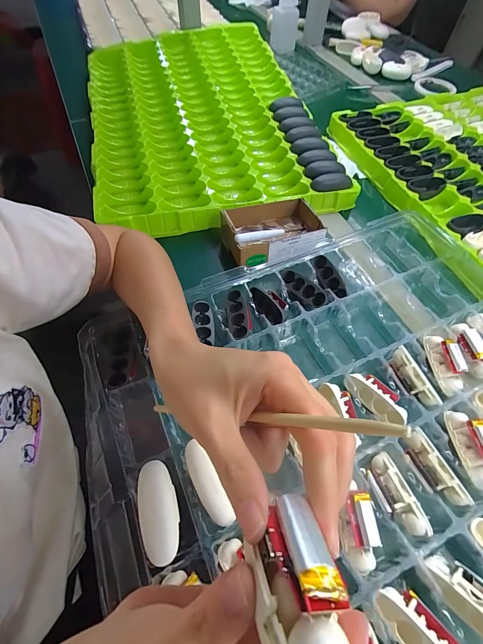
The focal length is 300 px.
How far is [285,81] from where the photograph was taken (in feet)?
1.957

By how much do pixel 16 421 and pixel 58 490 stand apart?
4.09 inches

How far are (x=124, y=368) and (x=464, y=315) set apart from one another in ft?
1.241

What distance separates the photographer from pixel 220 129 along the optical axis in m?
0.526

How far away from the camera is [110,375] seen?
0.960ft

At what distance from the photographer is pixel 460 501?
241 mm

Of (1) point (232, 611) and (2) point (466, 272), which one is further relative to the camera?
(2) point (466, 272)

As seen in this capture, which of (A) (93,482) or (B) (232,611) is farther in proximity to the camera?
(A) (93,482)

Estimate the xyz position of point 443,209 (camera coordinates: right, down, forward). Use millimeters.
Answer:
(325, -182, 481)

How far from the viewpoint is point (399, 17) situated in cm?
95.1

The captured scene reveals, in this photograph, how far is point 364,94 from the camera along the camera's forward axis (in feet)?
2.300

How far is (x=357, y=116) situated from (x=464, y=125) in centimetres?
21.2

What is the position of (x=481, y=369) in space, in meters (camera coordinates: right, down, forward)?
(0.250, 0.049, 0.310)

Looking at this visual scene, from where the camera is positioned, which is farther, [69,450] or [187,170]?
[187,170]

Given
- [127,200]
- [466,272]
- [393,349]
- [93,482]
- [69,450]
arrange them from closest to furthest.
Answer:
[93,482]
[69,450]
[393,349]
[466,272]
[127,200]

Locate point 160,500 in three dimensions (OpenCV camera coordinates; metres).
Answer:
(-0.063, 0.138, 0.230)

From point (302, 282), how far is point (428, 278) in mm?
177

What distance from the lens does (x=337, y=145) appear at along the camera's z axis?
565mm

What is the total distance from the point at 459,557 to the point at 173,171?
0.563 m

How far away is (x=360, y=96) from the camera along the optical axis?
0.706 m

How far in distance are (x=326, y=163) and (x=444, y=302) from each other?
0.269 meters

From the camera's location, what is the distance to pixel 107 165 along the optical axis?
0.464 m

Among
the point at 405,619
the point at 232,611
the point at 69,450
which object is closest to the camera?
the point at 232,611
